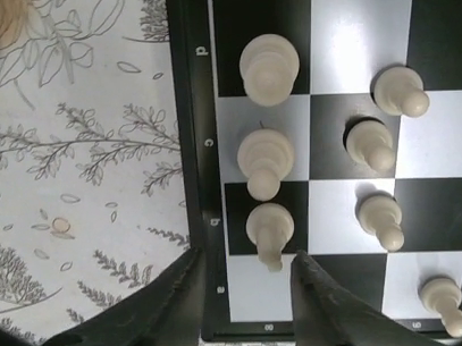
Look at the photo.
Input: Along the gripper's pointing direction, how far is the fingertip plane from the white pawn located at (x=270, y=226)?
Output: 14 millimeters
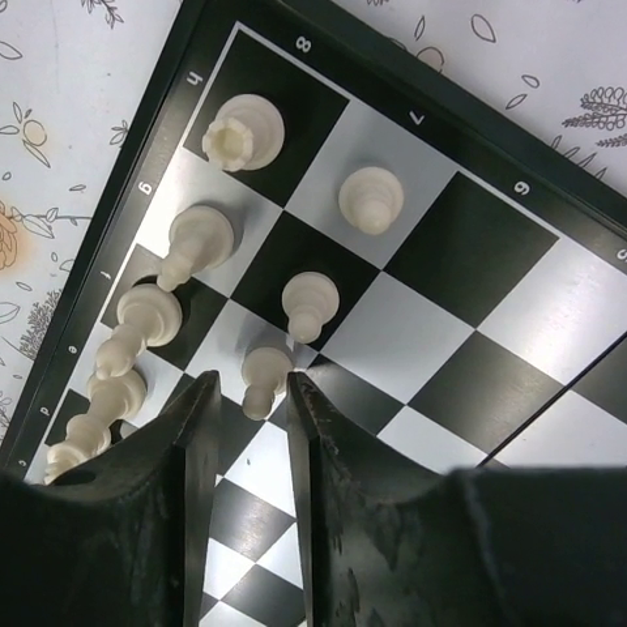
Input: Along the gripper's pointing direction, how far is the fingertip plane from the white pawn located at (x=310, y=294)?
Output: 12 millimeters
